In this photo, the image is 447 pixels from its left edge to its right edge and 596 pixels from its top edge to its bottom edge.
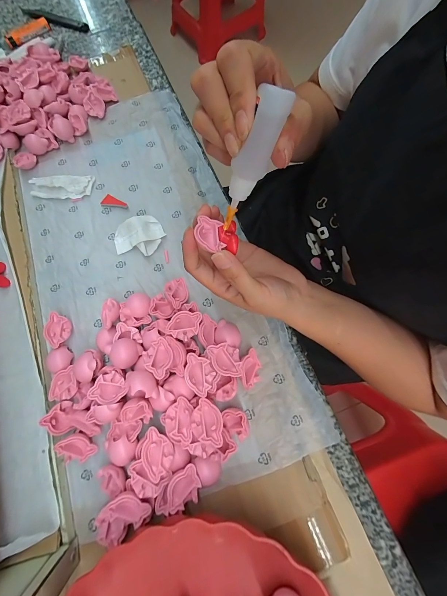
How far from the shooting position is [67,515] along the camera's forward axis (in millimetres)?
269

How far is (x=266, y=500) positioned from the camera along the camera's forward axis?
28.4 cm

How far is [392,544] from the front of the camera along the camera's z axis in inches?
11.53

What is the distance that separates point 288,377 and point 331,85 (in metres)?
0.324

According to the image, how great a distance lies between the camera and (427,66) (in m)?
0.177

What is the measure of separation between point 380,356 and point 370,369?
0.053 ft

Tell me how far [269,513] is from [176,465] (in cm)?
9.4

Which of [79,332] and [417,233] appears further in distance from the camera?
[79,332]

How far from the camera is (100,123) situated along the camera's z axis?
32.7 cm

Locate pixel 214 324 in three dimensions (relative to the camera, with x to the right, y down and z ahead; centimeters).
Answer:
(-1.3, 2.3, 29.0)

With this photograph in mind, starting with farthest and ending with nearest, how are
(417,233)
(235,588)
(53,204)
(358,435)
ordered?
(358,435)
(53,204)
(235,588)
(417,233)

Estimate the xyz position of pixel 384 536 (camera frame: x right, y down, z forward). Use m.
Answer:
(0.136, 0.200, 0.293)

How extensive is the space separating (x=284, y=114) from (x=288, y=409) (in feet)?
0.844

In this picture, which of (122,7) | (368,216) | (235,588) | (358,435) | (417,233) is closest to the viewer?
(417,233)

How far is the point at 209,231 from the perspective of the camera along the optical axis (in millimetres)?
213

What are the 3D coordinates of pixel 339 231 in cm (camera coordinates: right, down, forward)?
(12.5, -7.9, 29.8)

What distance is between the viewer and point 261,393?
29.1cm

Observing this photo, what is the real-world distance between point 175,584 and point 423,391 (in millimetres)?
284

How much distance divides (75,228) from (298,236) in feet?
0.946

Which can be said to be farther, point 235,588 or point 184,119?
point 184,119

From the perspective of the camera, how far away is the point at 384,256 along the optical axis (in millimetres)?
244

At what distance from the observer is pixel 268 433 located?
11.27 inches

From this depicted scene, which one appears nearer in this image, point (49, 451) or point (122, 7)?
point (49, 451)
